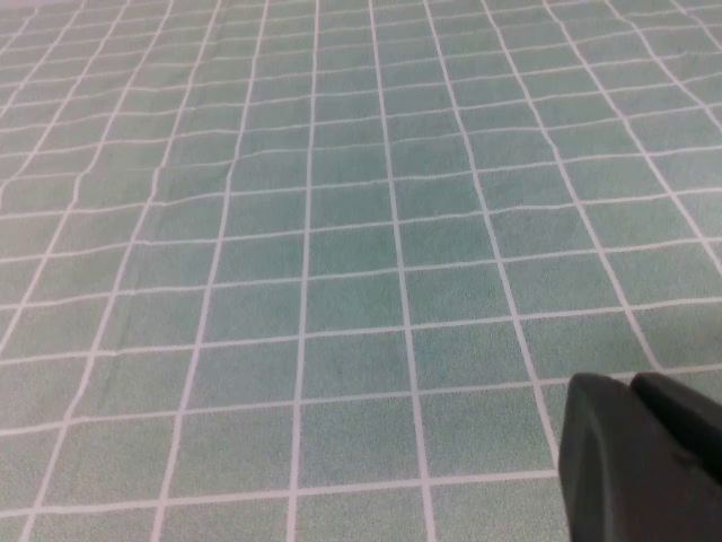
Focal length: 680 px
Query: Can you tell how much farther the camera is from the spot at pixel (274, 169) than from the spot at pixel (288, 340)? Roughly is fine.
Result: Roughly 11 cm.
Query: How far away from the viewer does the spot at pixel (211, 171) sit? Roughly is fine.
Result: Roughly 43 cm.
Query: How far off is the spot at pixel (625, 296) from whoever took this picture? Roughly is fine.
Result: Roughly 31 cm.
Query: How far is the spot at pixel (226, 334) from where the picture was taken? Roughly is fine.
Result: Roughly 32 cm.
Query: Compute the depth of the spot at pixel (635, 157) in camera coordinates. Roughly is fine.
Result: Roughly 39 cm.
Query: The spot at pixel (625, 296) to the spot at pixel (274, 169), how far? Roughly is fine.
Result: Roughly 22 cm.
